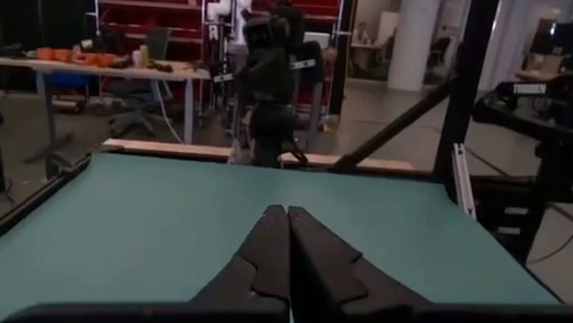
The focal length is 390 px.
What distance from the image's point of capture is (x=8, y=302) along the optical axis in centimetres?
38.8

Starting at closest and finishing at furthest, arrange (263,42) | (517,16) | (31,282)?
(31,282), (263,42), (517,16)

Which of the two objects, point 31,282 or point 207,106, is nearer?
point 31,282

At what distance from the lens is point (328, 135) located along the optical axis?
165.25 inches

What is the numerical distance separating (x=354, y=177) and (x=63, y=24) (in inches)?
172.20

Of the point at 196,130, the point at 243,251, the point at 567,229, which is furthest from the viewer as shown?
the point at 196,130

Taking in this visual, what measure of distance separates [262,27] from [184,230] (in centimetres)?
33.6

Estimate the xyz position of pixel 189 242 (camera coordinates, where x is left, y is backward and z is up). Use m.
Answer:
(0.138, -0.534, -0.115)

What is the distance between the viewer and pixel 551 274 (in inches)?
85.06

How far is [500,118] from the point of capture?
2.858ft

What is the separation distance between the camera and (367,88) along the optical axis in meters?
5.83

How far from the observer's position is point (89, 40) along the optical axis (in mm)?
3086

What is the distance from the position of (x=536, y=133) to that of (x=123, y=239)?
32.30 inches

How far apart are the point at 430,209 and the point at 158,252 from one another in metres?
0.48

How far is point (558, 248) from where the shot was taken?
2.46 m

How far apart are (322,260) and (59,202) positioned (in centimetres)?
64.8

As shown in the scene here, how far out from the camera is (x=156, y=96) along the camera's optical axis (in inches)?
137.94

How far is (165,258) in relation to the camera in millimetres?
493

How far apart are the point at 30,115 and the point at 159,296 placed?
443.6cm

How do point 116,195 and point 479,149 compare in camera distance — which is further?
point 479,149

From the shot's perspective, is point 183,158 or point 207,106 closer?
point 183,158

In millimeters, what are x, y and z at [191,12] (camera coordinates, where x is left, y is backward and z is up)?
(1007, -3973, 1572)

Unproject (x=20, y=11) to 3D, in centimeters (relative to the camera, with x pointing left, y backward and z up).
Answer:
(286.1, -387.6, 161.7)
